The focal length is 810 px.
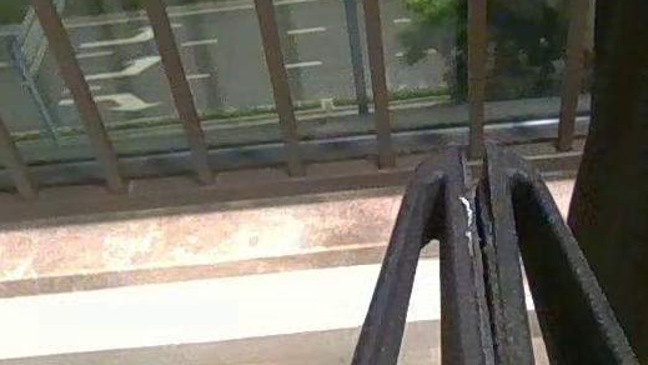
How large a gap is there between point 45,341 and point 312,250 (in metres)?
0.474

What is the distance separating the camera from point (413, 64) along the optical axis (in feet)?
3.497

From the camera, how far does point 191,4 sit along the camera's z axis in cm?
100.4

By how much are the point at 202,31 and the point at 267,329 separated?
48.4cm

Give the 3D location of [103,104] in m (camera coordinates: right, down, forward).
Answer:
(-0.284, -0.103, 1.109)

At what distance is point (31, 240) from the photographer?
1200 millimetres

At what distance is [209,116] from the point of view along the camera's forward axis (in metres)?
1.127

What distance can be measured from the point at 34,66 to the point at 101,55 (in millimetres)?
89

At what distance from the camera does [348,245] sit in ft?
3.682

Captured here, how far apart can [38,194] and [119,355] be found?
29.2 centimetres

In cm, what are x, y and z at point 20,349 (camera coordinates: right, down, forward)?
(-46.4, 25.9, 131.2)

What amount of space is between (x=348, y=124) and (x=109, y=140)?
0.323 meters

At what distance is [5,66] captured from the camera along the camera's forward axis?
1071mm

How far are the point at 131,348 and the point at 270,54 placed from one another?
539mm

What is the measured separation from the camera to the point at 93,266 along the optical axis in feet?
3.787

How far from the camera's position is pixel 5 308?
4.044 feet

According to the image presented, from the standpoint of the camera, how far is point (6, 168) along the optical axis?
46.45 inches

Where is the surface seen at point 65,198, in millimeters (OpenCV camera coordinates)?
(-356, 22, 1187)
